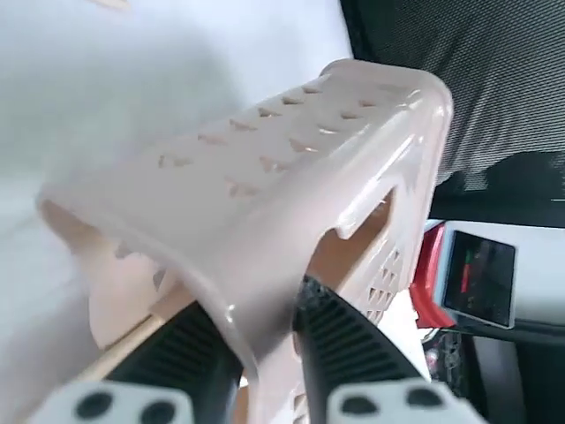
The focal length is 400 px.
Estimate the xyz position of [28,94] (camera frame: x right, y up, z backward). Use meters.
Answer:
(-0.109, 0.049, -0.176)

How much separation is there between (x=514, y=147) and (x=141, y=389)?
1.404 ft

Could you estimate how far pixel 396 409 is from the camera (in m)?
0.07

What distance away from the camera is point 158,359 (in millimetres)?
89

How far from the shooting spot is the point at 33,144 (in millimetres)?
175

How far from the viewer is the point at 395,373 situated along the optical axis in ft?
0.28

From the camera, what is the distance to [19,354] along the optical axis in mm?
166

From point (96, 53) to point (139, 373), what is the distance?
172 millimetres

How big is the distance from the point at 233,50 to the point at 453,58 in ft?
0.83

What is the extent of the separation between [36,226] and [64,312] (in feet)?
0.13

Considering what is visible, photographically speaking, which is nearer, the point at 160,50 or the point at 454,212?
the point at 160,50

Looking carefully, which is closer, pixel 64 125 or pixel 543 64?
pixel 64 125

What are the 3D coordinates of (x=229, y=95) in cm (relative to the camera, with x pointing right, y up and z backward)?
(-3.2, 7.3, -26.5)

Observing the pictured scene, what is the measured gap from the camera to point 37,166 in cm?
17.6

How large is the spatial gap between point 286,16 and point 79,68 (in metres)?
0.18

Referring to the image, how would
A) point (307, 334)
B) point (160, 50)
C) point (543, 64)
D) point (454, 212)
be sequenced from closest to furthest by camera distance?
point (307, 334)
point (160, 50)
point (543, 64)
point (454, 212)

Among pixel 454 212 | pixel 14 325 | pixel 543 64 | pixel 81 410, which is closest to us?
pixel 81 410

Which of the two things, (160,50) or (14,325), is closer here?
(14,325)

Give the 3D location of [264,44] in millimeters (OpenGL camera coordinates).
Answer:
(-10, 119, -296)

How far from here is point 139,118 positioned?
21.4 cm

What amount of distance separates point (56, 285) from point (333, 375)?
0.14 m

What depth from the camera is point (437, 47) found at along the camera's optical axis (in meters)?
0.42

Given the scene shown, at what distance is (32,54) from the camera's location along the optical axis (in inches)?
7.00
